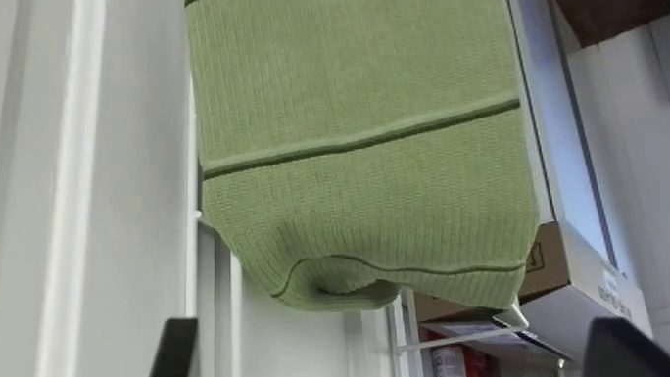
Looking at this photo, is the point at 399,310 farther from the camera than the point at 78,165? Yes.
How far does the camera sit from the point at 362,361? ~57.6 centimeters.
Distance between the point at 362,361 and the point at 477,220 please ~25.4 centimeters.
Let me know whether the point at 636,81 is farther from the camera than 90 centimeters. Yes.
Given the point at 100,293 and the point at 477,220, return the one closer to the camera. The point at 100,293.
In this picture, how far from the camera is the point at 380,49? ~36.2 centimeters.
